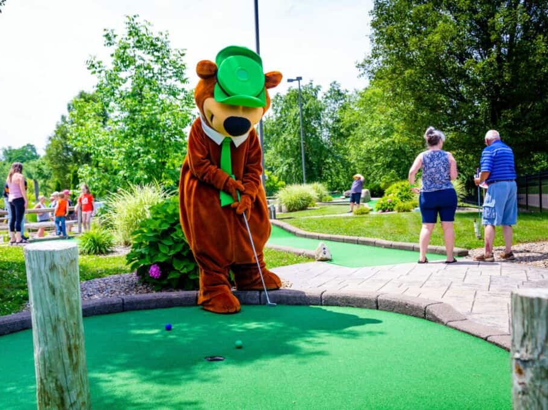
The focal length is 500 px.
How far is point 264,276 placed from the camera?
5.66 m

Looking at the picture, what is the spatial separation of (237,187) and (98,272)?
3.71 m

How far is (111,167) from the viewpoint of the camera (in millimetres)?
18553

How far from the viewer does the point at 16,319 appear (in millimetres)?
4747

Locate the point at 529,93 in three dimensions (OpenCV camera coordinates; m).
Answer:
(7.86, -3.42, 15.40)

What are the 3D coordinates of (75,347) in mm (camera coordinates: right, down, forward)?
(-902, 648, 2300)

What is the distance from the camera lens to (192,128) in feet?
18.2

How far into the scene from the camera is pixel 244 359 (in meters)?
3.53

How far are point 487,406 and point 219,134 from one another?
3.67m

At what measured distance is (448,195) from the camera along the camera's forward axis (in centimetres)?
733

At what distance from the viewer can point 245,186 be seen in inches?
217

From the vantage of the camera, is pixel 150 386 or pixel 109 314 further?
pixel 109 314

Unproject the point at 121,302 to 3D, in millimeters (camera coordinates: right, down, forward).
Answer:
(-1615, 1034, 5366)

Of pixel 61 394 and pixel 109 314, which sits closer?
pixel 61 394

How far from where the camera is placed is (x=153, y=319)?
16.1 ft

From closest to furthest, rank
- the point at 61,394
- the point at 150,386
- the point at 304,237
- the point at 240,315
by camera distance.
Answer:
the point at 61,394 < the point at 150,386 < the point at 240,315 < the point at 304,237

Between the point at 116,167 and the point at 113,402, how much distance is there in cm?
1591

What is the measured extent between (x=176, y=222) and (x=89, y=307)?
65.1 inches

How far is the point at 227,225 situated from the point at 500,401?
3279 millimetres

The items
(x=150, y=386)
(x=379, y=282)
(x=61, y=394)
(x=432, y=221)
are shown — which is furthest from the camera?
(x=432, y=221)

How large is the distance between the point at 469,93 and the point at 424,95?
1474 mm

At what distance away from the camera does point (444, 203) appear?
24.1 feet
